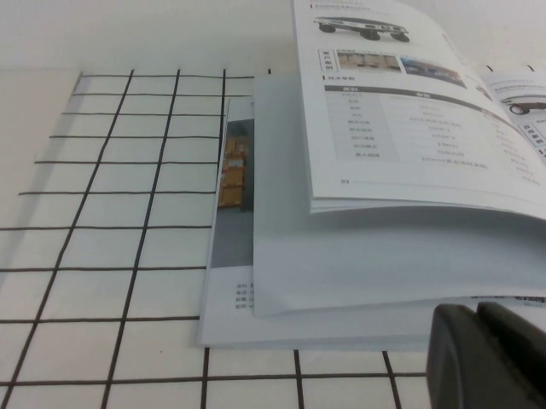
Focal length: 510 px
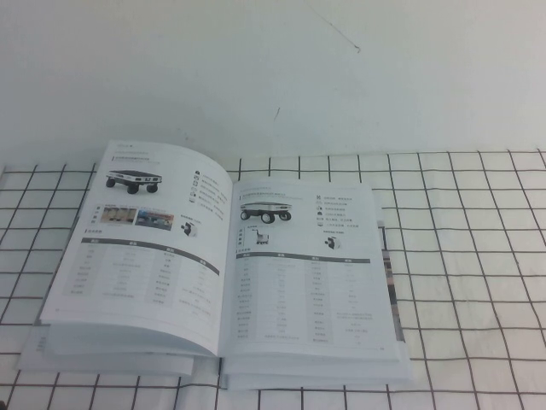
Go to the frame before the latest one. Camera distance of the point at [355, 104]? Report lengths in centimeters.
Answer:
31.7 cm
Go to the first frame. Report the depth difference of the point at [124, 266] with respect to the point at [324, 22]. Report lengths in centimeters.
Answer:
-7.6 cm
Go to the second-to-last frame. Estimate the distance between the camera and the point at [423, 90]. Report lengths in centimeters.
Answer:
33.9 cm
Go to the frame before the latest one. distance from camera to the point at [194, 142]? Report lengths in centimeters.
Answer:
45.7 cm
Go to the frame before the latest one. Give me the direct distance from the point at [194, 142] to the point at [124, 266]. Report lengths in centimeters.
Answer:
15.3 cm
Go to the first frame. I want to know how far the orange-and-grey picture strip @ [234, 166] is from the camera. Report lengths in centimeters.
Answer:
42.3 cm
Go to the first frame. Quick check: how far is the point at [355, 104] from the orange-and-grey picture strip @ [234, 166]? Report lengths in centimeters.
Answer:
13.6 cm
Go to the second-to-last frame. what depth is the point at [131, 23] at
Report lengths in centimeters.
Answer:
53.8 cm
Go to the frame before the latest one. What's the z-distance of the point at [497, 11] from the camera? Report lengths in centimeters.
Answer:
55.5 cm
